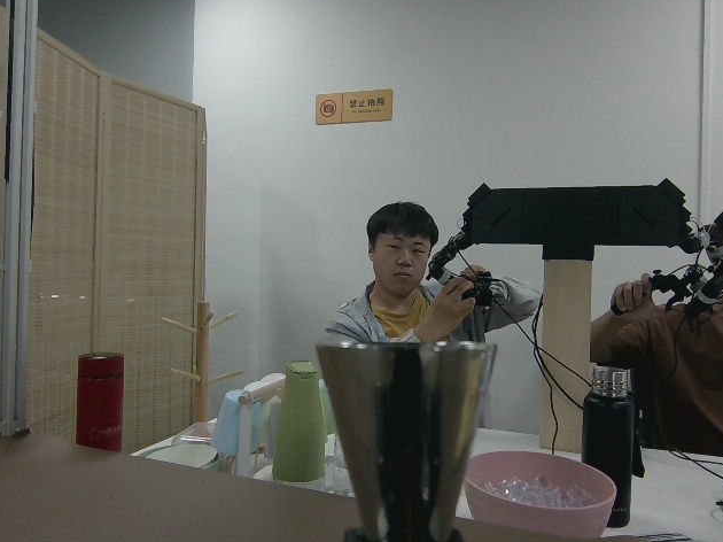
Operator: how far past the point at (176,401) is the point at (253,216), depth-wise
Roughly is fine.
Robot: 3 feet
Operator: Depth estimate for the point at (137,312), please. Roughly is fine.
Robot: 6 feet
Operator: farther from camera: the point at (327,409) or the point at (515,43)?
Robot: the point at (515,43)
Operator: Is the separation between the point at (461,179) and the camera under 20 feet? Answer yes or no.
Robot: yes
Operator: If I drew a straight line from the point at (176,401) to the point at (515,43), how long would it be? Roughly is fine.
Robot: 7 feet
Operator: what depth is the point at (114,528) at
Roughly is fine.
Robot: 2 feet
